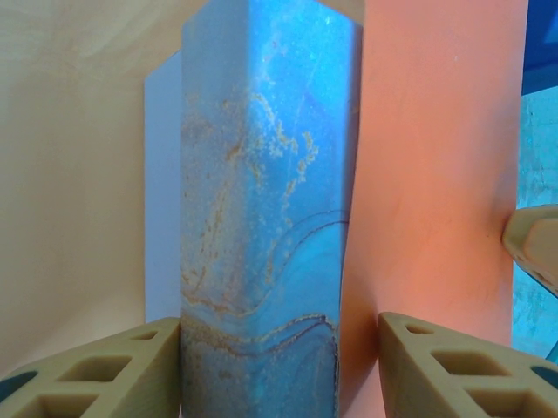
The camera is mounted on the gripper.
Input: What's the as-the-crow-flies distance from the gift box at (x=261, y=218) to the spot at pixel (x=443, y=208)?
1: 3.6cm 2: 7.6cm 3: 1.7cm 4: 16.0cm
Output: 2
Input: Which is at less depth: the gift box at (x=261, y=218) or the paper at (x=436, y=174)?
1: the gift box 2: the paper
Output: 1
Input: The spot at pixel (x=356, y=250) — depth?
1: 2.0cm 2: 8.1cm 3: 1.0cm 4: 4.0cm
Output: 2
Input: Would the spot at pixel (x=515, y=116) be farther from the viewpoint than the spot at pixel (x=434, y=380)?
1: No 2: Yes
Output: 2
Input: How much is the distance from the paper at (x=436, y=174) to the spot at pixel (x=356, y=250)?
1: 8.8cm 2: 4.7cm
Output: 2
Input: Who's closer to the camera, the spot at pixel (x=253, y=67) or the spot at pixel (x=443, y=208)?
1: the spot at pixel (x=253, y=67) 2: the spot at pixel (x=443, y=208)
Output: 1
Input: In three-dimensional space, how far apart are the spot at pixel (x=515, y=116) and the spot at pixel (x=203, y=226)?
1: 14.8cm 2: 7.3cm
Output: 1
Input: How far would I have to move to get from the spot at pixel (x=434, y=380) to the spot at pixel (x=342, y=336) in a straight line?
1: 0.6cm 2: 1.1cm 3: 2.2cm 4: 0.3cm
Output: 3
